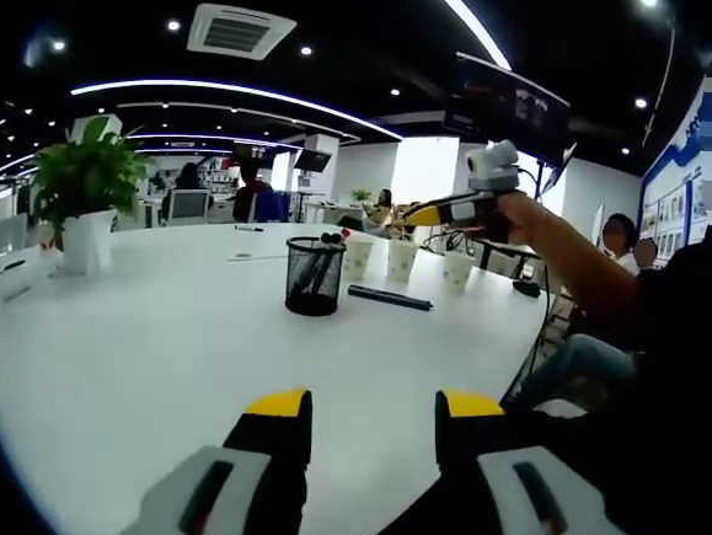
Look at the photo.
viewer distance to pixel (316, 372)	24 centimetres
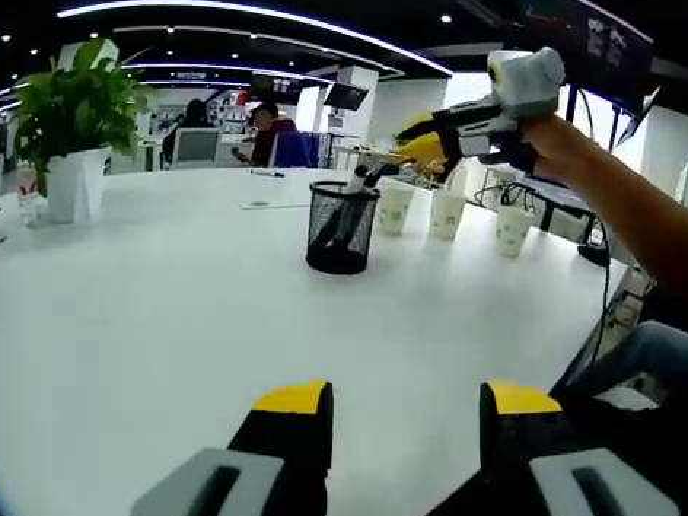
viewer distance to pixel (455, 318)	30 centimetres
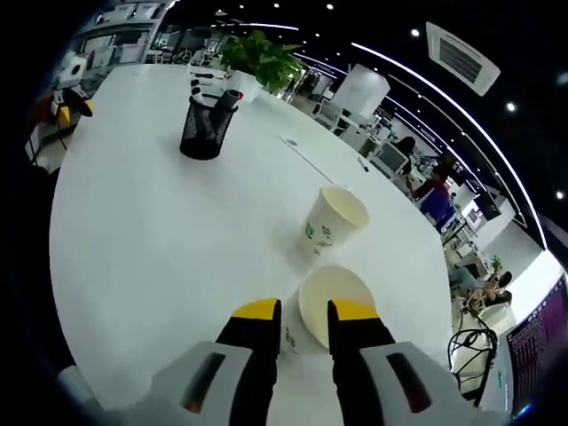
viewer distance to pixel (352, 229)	20 centimetres
